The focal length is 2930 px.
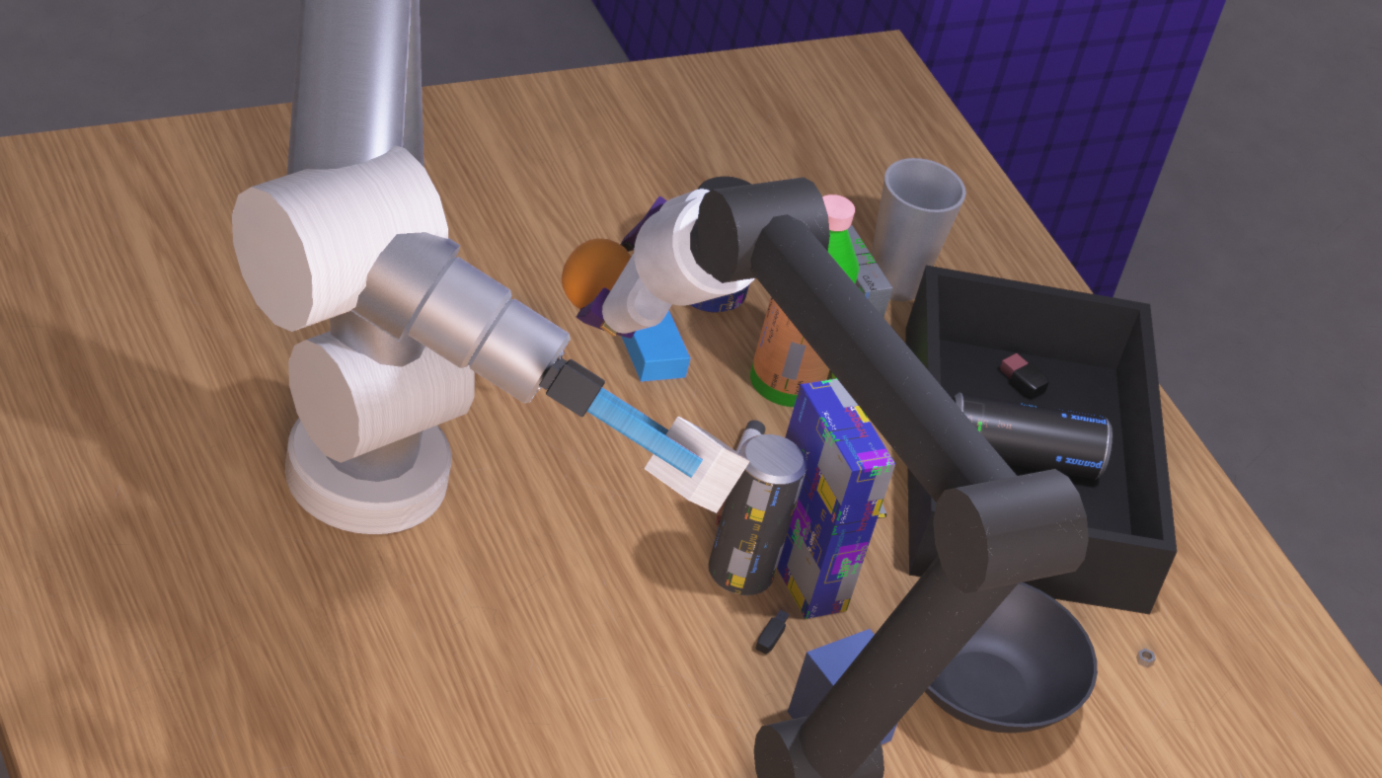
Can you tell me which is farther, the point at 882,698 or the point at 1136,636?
the point at 1136,636

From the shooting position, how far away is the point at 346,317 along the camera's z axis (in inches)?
85.93

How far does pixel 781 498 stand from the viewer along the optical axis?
7.304ft

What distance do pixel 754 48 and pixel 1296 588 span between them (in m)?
0.778

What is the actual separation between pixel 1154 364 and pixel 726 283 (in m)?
0.545

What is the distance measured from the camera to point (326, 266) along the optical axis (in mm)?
1873

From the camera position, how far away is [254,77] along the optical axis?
363.1 cm

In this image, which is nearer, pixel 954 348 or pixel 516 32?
pixel 954 348

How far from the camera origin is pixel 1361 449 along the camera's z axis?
3510mm

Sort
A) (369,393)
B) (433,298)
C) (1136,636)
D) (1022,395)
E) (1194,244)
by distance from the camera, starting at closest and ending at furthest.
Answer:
(433,298)
(369,393)
(1136,636)
(1022,395)
(1194,244)

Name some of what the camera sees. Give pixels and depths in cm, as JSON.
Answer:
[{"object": "can", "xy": [757, 515], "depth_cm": 223.8}, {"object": "nut", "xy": [1146, 655], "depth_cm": 233.5}]

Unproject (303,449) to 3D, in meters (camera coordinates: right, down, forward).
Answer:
(-0.302, 0.047, 2.280)

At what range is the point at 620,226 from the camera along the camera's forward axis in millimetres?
2603

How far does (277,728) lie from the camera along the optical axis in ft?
6.959

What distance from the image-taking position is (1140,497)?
242.4cm

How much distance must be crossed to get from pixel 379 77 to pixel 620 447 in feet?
1.770

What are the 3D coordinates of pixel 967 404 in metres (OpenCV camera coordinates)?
(0.230, 0.013, 2.433)

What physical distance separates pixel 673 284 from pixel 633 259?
96 millimetres
